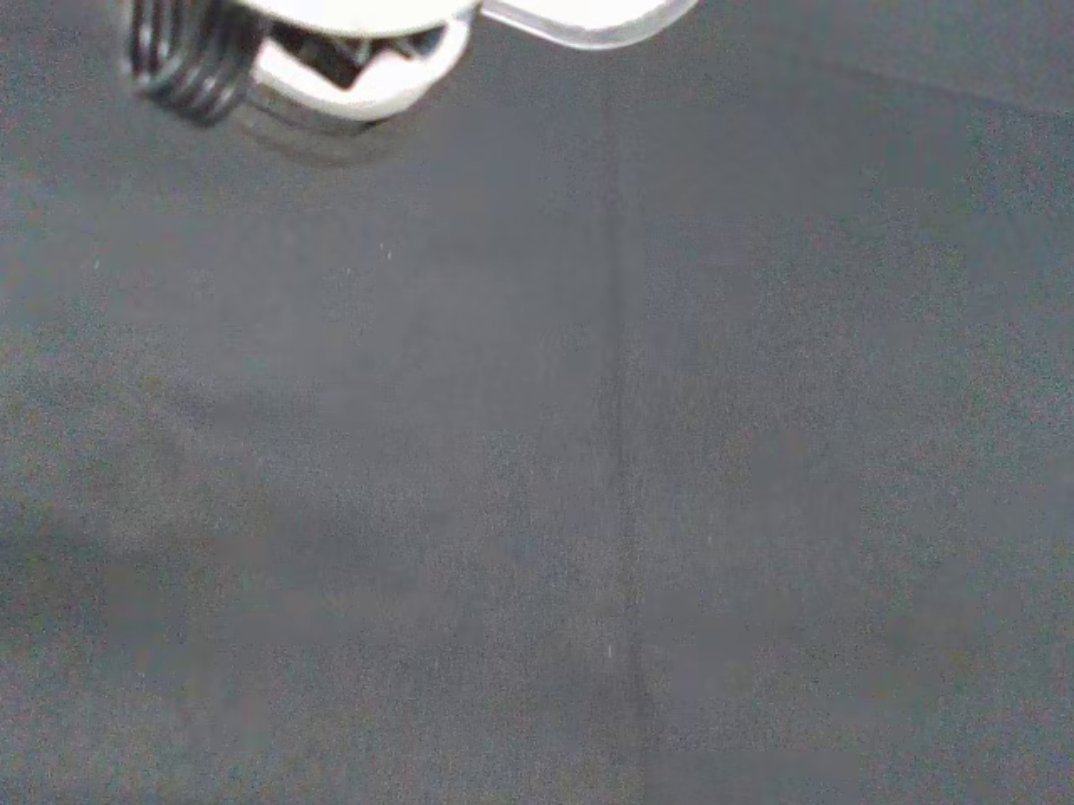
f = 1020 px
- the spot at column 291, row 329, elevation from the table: 0 centimetres
